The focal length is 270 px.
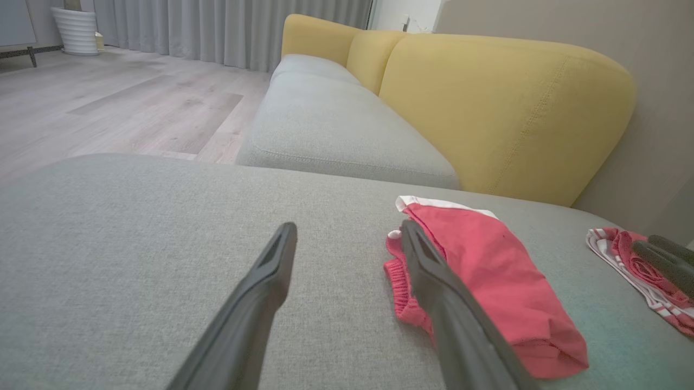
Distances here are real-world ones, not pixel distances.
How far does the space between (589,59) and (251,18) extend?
347.5 centimetres

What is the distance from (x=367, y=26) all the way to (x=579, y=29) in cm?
293.3

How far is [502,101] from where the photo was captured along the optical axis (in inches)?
24.87

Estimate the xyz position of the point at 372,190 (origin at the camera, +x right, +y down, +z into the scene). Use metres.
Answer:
(0.039, -0.026, 0.413)

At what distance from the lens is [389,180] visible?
2.071ft

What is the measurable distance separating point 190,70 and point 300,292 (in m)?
3.138

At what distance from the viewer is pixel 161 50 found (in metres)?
2.985

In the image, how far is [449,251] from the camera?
0.744 feet

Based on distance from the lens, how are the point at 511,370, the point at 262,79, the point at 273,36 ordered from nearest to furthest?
the point at 511,370
the point at 262,79
the point at 273,36

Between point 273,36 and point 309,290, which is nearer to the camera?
point 309,290

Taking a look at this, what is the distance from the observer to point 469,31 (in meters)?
1.289

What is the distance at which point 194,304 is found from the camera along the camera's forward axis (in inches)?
7.65

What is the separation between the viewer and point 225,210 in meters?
0.292

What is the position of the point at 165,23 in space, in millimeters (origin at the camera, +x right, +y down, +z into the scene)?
(-2040, -2065, 2858)

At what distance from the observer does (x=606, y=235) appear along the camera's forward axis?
0.377 meters

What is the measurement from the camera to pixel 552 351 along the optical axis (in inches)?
7.63

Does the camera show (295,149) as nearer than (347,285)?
No

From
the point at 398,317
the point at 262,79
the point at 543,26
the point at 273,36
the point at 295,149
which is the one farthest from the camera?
the point at 273,36

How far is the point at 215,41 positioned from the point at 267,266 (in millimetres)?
3860

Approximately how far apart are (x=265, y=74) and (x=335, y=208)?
335.1cm

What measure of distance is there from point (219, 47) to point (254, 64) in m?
0.417

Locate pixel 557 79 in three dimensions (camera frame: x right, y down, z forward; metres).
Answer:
(0.439, -0.267, 0.536)

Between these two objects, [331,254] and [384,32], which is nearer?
[331,254]
